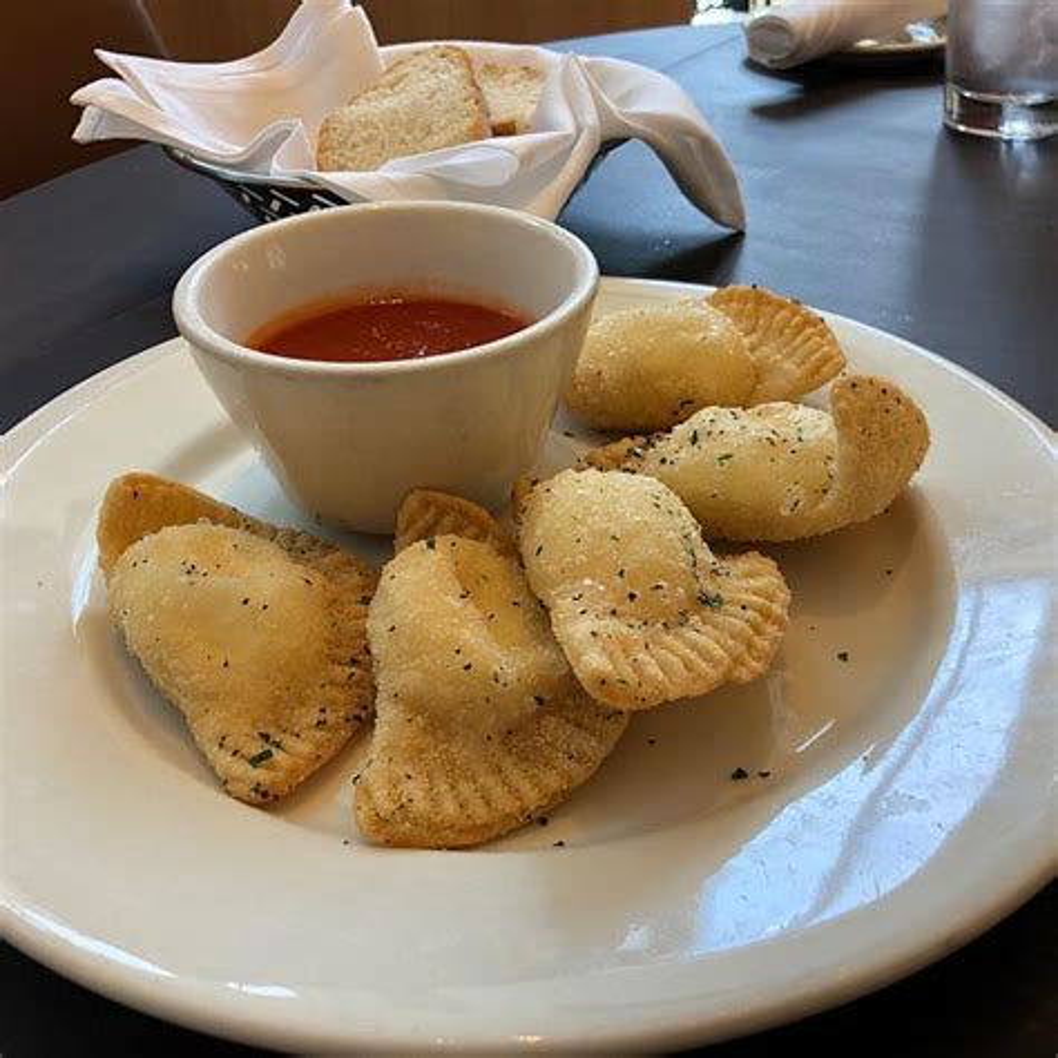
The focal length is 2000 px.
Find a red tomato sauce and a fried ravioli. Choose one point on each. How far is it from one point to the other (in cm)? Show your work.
Red tomato sauce: at (385, 331), depth ≈ 52.0 cm
Fried ravioli: at (472, 701), depth ≈ 42.5 cm
Offset across the image ≈ 9.2 cm
Depth offset = 52.0 − 42.5 = 9.5 cm
Straight-line distance = √(offset across the image² + depth offset²) = √(9.2² + 9.5²) = 13.2 cm
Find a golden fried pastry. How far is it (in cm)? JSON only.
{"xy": [784, 460], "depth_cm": 48.0}
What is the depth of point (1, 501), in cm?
49.3
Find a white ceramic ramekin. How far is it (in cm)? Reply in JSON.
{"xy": [391, 402], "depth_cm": 46.6}
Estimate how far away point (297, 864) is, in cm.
39.6
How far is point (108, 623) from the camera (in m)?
0.466
